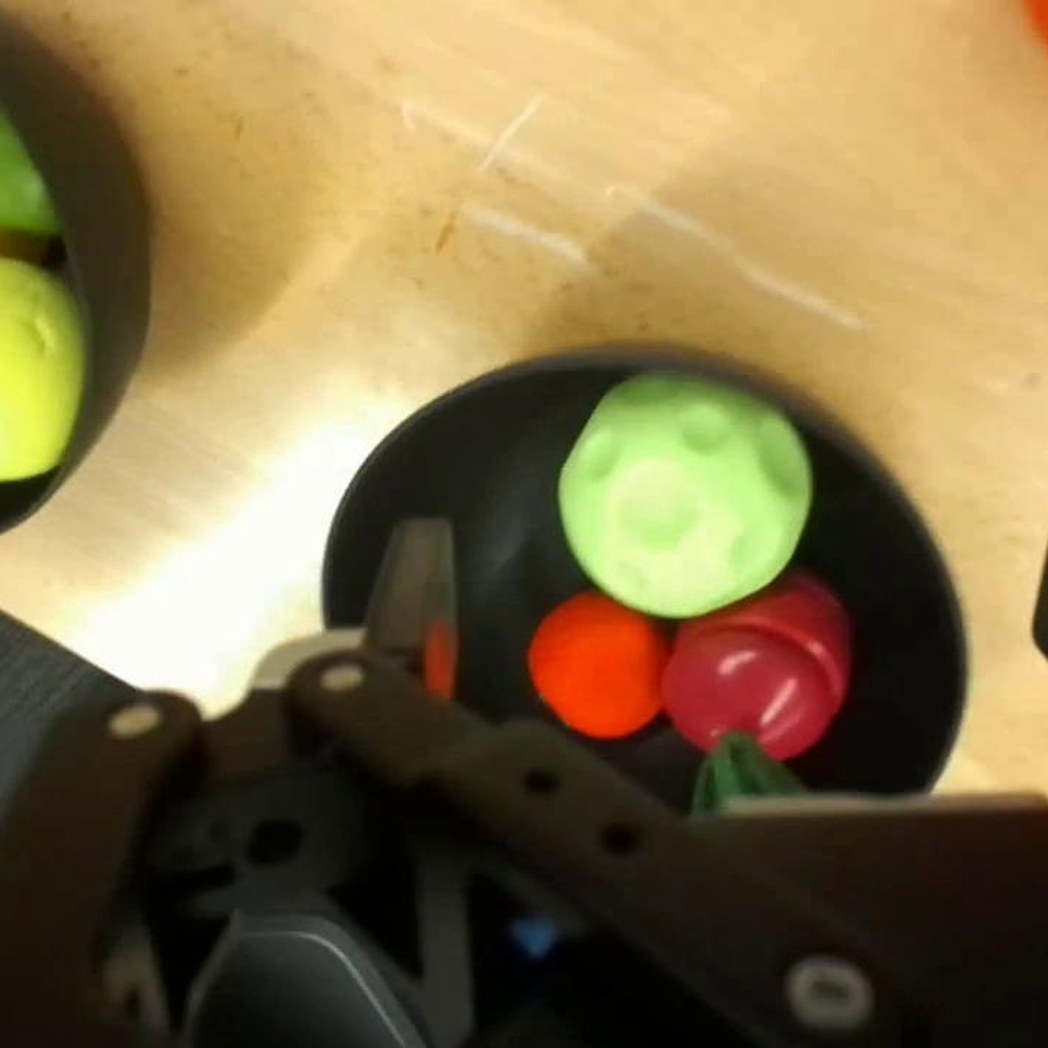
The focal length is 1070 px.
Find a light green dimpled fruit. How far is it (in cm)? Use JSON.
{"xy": [683, 495], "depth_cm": 25.3}
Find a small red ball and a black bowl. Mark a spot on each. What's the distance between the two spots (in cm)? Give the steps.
Small red ball: at (597, 664), depth ≈ 30.9 cm
Black bowl: at (939, 581), depth ≈ 25.4 cm
Gap in the image plane ≈ 8.5 cm
Depth gap = 30.9 - 25.4 = 5.5 cm
Distance = sqrt(gap in the image plane^2 + depth gap^2) = sqrt(8.5^2 + 5.5^2) = 10.1 cm
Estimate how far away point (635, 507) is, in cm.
25.8
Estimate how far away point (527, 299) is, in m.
0.319
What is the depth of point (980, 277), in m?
0.278
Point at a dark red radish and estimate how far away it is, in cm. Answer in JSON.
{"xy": [757, 671], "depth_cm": 28.5}
